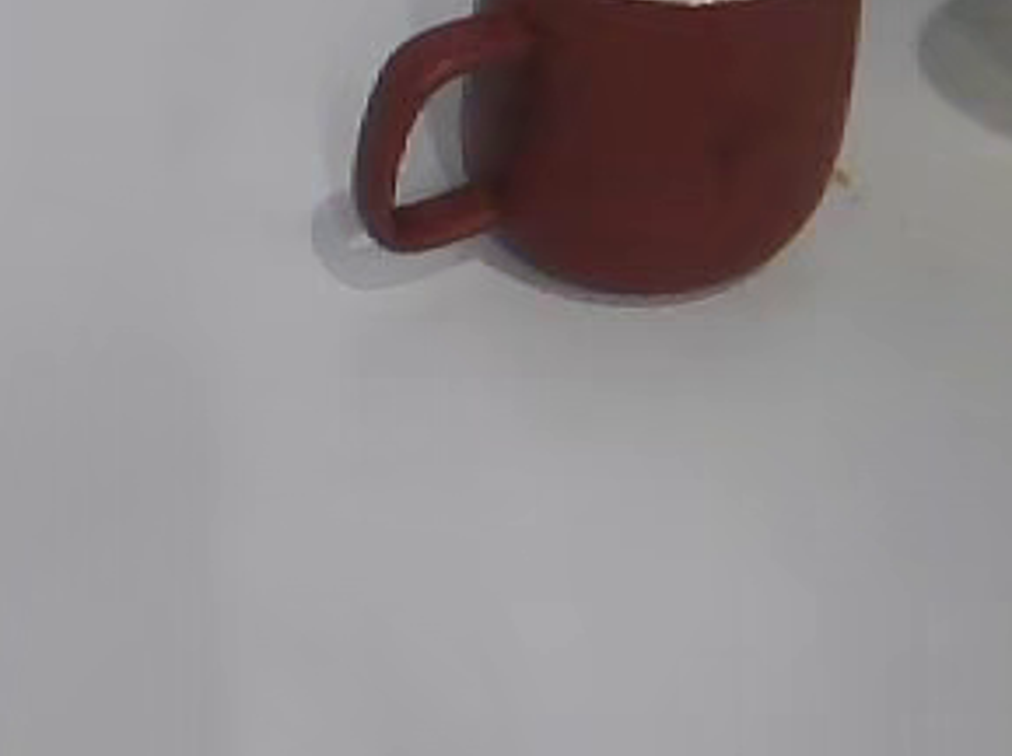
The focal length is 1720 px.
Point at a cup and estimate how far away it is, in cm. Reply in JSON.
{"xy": [656, 40], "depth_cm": 35.7}
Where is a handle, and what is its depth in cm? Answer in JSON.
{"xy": [446, 54], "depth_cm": 37.7}
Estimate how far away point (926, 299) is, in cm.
40.8
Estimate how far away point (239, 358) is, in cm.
40.6
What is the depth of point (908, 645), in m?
0.341
